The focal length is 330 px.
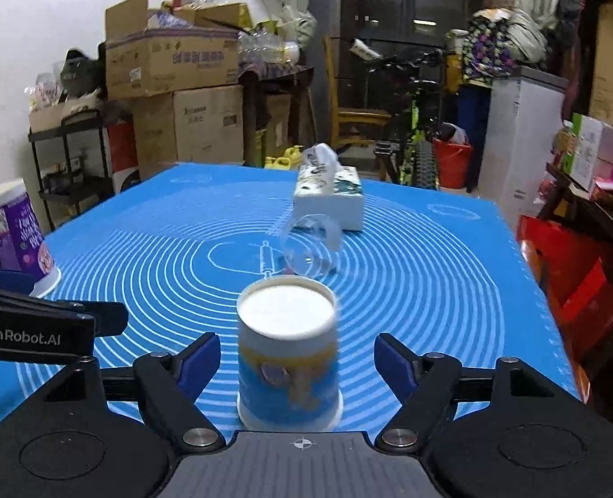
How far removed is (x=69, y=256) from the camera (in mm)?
370

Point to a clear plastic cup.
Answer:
(311, 244)

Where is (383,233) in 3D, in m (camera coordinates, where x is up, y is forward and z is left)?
(0.021, 0.444, -0.103)

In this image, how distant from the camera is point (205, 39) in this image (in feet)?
3.338

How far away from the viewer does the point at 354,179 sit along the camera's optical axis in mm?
474

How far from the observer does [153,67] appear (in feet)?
2.897

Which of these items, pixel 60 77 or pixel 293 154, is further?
pixel 293 154

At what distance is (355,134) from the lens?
2.595 metres

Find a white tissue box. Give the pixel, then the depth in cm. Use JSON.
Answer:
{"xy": [331, 199], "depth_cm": 42.1}

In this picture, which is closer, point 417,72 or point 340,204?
point 340,204

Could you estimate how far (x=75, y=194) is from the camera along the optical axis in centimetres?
101.6

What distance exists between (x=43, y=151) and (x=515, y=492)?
1573 mm

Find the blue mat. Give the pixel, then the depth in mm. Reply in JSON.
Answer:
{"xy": [417, 287], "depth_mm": 333}

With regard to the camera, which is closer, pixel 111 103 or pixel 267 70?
pixel 111 103

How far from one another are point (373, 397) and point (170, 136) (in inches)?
43.55

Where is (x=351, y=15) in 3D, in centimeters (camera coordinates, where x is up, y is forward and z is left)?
(200.2, 238.2, -39.2)

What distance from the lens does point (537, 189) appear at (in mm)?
1214

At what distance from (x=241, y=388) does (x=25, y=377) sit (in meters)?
0.200

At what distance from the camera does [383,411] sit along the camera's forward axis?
20.5 centimetres

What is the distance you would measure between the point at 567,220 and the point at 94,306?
1.375 metres
